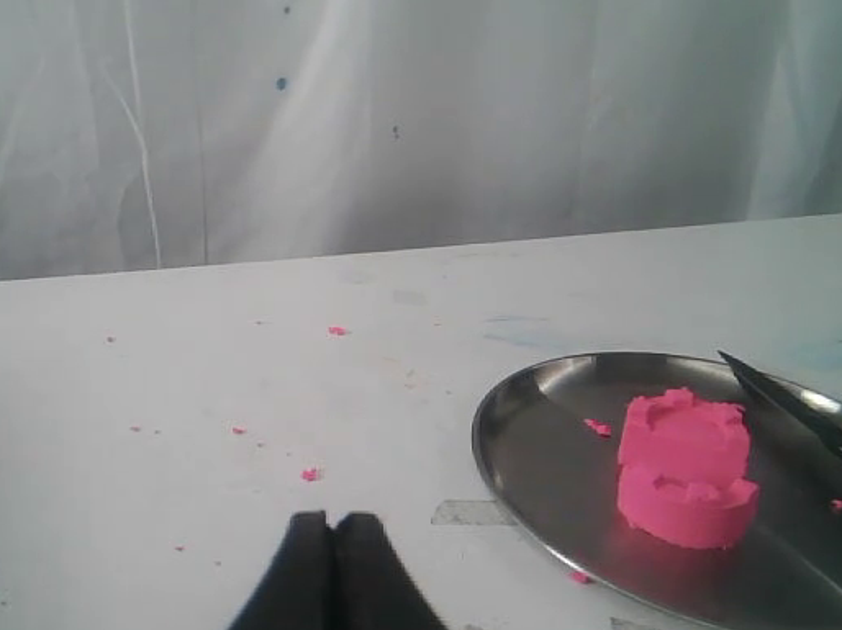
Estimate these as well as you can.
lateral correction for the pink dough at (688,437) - Right
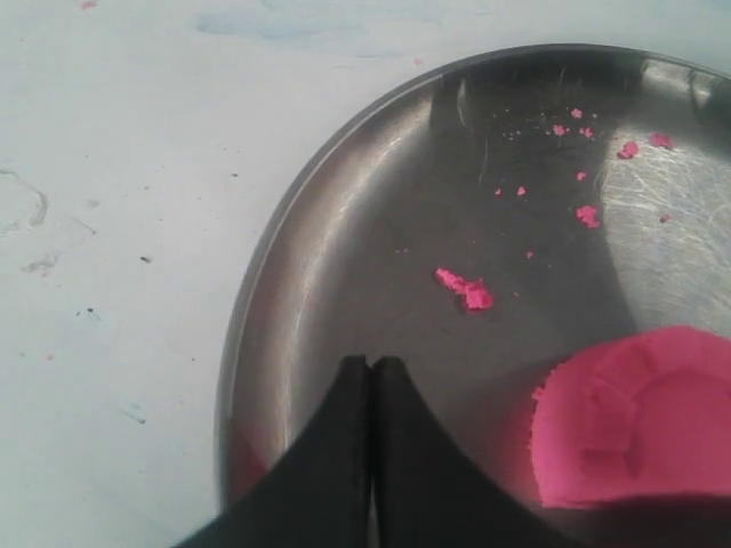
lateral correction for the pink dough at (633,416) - Right
